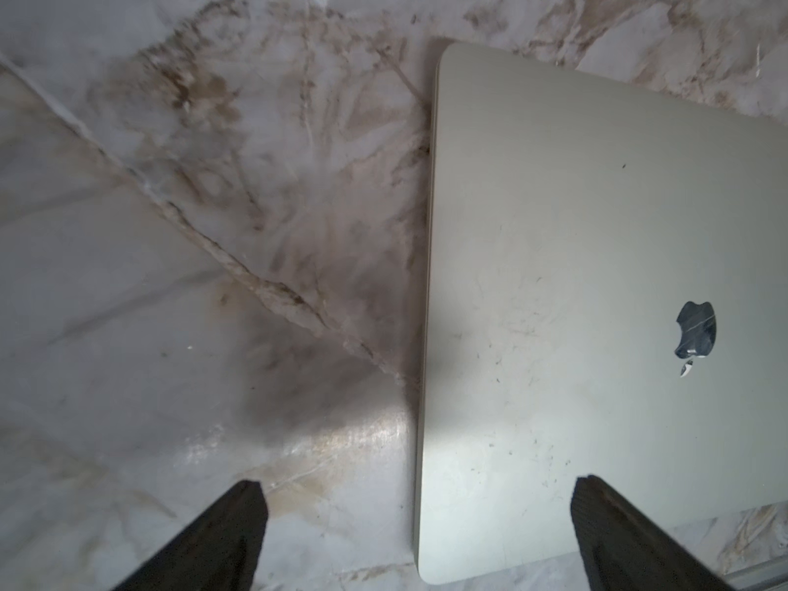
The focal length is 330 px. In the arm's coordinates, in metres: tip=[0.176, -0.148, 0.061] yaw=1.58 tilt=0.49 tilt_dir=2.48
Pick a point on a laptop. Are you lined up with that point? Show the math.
Laptop: pixel (646, 251)
Spot straight below the gripper: (383, 420)
Error right in the picture ≈ 0.133 m
Error up in the picture ≈ 0.068 m
Picture right, in the arm's axes = (cos(yaw), sin(yaw)) = (cos(1.58), sin(1.58)) = (-0.009, 1.000)
Picture up, in the arm's axes = (-sin(yaw), cos(yaw)) = (-1.000, -0.009)
Move = error right × picture right + error up × picture up = 0.133 × (-0.009, 1.000) + 0.068 × (-1.000, -0.009) = (-0.069, 0.132) m
Goal = tip + move = (0.176, -0.148) + (-0.069, 0.132) = (0.107, -0.016) m
Length of the move = √((-0.069)² + 0.132²) = 0.149 m
Lined up (within 0.02 m)? 0.149 ≥ 0.02, so no
